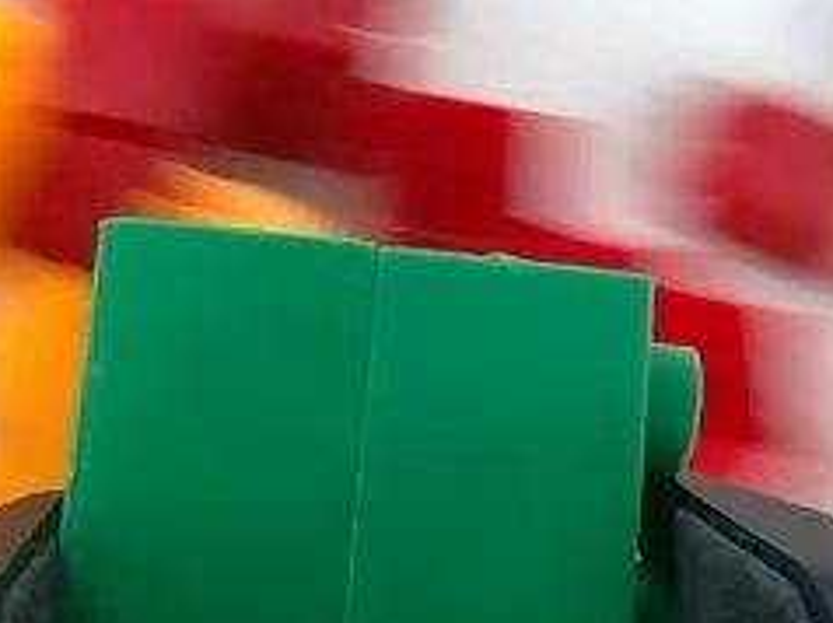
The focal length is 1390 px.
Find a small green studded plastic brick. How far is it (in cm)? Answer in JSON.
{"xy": [369, 481], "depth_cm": 9.2}
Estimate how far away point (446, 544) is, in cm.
9.1
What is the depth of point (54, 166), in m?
0.211
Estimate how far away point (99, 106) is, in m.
0.214
